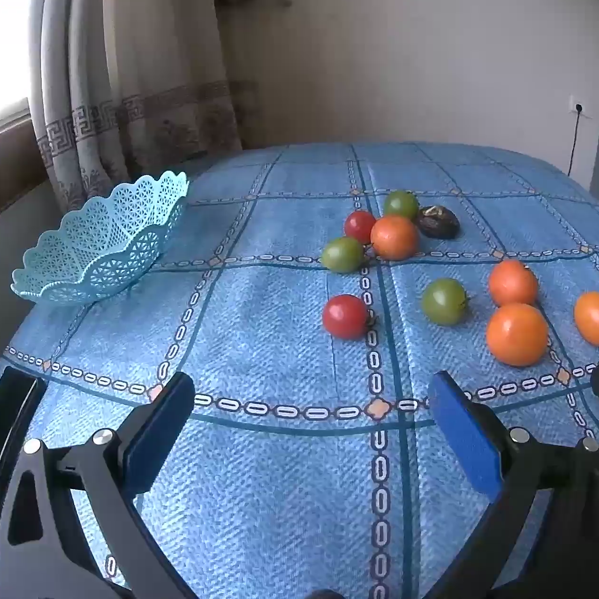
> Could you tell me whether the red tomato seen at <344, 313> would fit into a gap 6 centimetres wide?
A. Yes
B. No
A
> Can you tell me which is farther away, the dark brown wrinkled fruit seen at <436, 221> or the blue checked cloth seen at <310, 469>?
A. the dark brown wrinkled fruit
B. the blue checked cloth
A
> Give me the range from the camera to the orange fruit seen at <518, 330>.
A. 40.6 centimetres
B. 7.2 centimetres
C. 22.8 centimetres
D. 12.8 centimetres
D
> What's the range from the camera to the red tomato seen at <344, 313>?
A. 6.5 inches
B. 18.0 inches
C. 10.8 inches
A
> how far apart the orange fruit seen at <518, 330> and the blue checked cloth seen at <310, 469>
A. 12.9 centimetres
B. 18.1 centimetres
A
